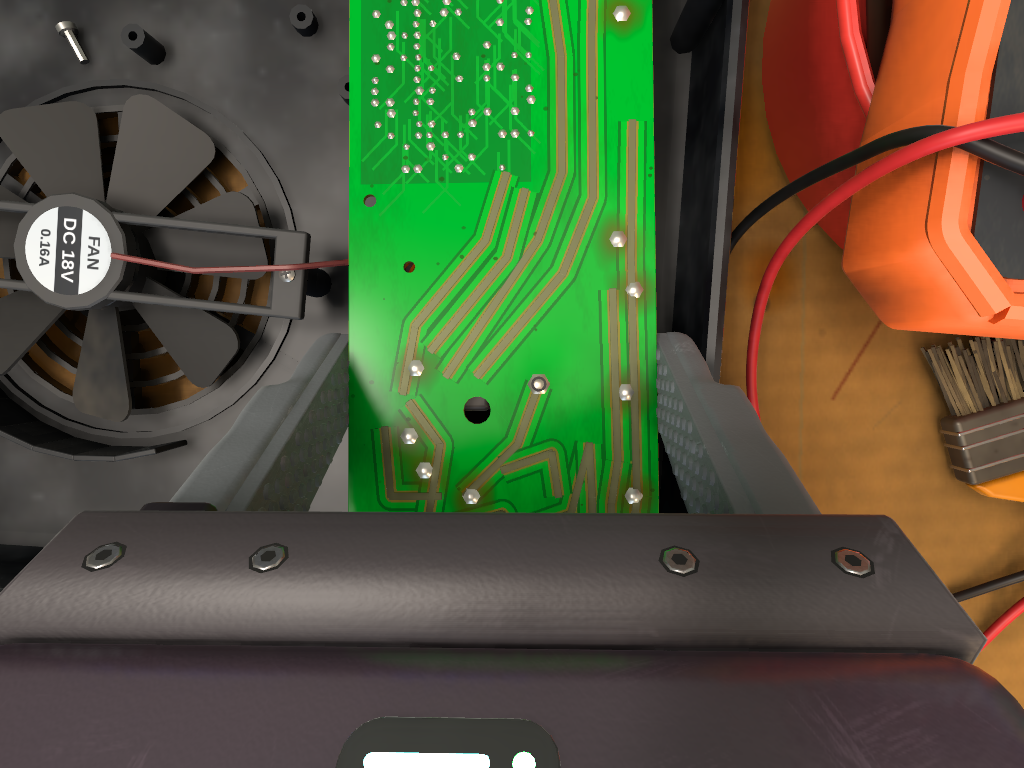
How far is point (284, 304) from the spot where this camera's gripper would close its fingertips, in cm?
7.1

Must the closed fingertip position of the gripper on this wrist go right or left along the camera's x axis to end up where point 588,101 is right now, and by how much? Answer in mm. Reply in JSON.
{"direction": "right", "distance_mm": 23}

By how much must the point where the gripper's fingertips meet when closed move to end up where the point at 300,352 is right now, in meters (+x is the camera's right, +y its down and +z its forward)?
(-0.072, -0.005, 0.039)

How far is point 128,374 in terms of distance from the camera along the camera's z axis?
8.06 inches

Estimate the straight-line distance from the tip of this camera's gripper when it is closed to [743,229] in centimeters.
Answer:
8.2

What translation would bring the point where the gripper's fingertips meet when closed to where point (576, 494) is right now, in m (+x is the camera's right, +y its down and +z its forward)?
(0.019, 0.035, -0.013)

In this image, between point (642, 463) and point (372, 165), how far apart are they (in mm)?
107

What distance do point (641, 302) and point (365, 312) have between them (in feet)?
0.24

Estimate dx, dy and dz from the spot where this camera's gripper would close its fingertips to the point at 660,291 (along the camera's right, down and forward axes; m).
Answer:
(0.054, -0.026, 0.034)

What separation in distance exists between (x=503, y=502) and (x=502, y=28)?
0.13 m

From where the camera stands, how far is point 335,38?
19.5 centimetres

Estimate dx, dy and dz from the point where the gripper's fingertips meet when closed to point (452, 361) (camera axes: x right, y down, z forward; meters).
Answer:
(-0.013, 0.000, -0.011)

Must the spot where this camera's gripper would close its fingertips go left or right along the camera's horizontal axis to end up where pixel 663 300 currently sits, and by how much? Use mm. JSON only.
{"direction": "right", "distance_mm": 55}

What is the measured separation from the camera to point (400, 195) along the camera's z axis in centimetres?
15.4

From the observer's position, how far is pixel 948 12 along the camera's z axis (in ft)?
0.38

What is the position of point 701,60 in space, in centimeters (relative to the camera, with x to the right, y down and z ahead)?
(6.1, -10.5, 18.5)

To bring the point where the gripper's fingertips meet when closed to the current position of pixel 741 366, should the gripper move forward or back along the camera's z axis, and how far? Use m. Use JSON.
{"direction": "forward", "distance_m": 0.040}

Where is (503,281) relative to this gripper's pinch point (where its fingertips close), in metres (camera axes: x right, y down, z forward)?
(0.000, -0.022, -0.011)

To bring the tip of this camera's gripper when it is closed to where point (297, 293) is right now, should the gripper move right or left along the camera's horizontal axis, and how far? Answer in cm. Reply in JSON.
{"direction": "left", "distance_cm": 6.3}

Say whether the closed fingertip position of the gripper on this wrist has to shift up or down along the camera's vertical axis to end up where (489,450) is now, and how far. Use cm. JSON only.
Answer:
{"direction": "down", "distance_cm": 2.3}
